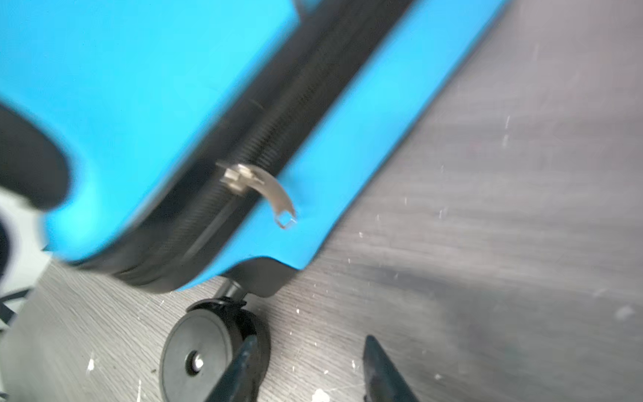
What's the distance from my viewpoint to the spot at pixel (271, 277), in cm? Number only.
15.7

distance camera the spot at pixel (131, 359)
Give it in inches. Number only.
9.2

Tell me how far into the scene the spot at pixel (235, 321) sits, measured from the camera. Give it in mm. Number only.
158

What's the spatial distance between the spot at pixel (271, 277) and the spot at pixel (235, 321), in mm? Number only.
36

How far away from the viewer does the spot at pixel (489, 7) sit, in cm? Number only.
17.8

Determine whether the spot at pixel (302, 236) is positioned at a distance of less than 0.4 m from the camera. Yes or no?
Yes.

